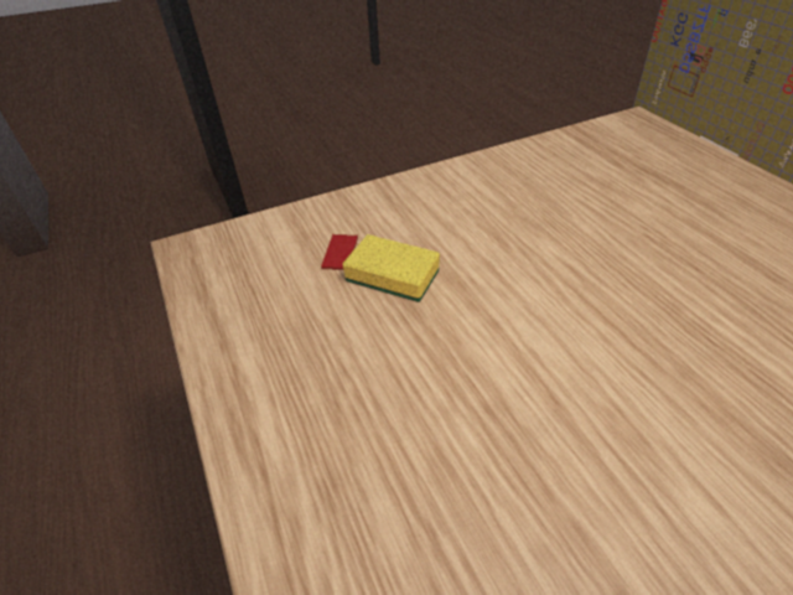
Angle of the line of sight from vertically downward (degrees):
46
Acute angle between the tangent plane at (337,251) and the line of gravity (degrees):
90
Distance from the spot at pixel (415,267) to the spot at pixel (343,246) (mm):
112
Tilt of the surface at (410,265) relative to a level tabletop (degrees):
0
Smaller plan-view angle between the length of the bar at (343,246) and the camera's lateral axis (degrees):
83
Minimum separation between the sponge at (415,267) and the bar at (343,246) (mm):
5
